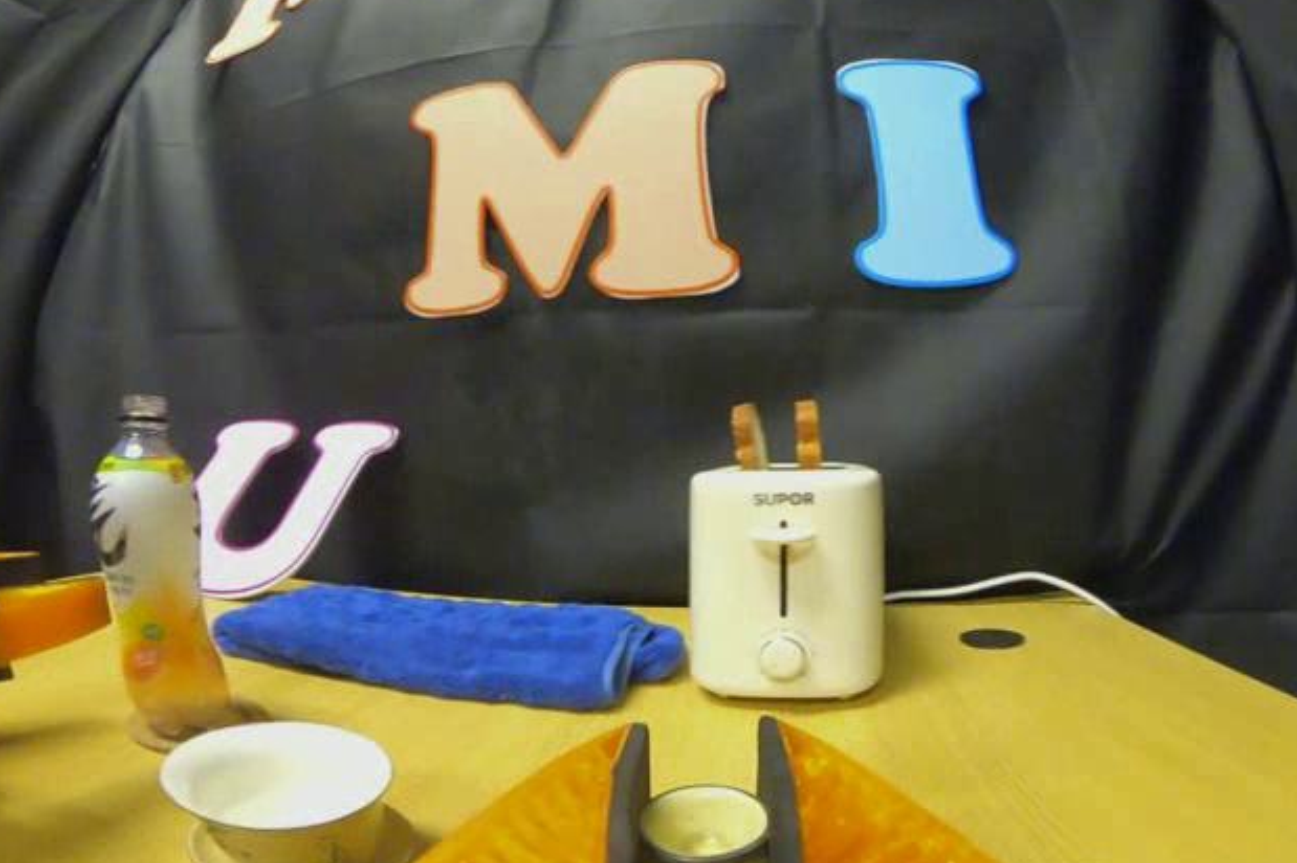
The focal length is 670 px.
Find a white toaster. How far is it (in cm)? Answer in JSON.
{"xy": [788, 524], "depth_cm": 42.4}
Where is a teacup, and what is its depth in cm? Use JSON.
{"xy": [286, 782], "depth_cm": 19.3}
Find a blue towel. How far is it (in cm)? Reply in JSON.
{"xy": [472, 650], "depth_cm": 46.8}
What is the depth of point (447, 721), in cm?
38.8
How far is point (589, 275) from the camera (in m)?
0.735
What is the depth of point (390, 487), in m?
0.806
